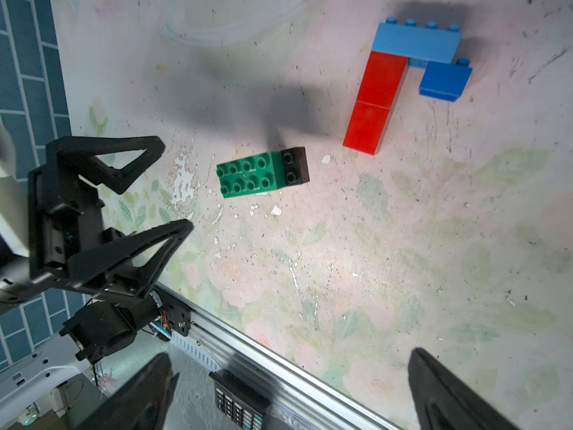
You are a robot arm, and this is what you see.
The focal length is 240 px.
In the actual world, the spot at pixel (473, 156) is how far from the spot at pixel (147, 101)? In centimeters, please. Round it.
about 46 cm
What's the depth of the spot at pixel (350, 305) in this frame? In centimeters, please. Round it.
about 32 cm
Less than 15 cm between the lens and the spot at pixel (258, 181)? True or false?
false
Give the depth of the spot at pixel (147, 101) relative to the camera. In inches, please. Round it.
about 16 in
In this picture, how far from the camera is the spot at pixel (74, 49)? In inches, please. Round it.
about 18 in
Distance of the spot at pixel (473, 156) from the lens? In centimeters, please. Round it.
about 23 cm
